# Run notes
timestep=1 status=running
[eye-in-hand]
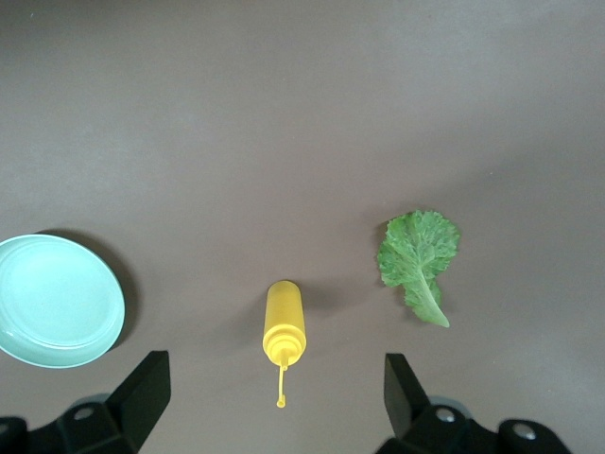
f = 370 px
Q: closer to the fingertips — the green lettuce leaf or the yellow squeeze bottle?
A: The yellow squeeze bottle
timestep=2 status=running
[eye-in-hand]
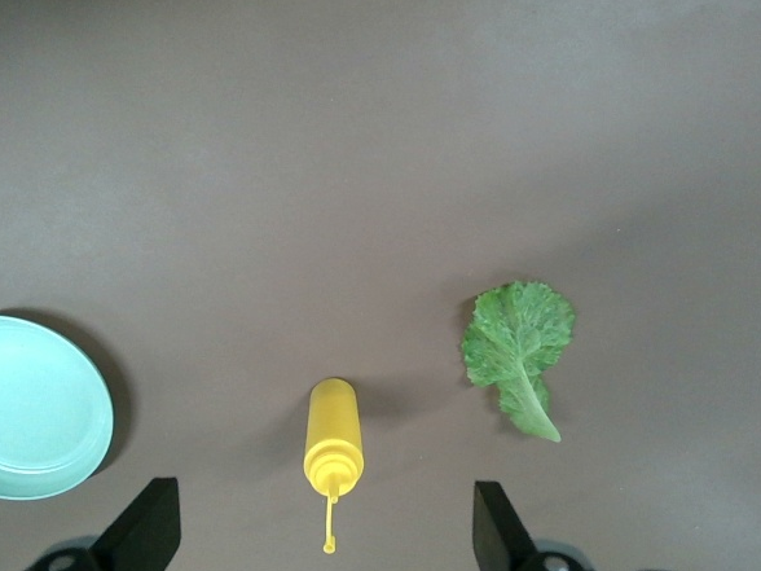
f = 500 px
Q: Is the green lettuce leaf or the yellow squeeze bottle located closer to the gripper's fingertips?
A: The yellow squeeze bottle
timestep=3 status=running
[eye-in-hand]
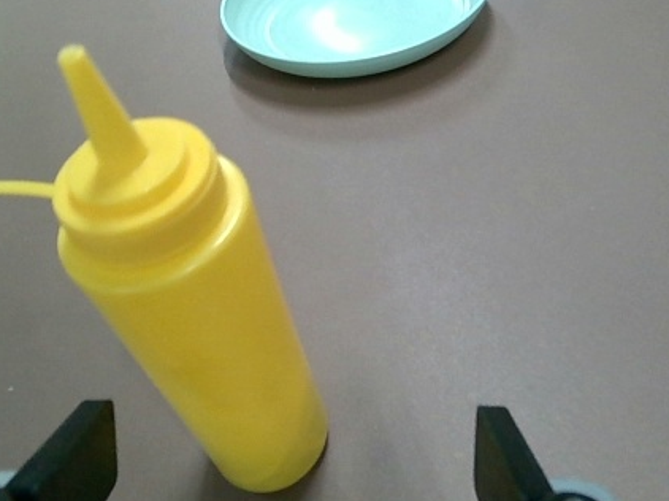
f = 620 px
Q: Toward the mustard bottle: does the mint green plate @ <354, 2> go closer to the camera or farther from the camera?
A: Closer
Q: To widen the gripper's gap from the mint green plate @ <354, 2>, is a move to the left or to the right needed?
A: Left
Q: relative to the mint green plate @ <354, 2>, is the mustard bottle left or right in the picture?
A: Left
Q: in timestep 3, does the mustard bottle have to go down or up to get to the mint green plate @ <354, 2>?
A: Up
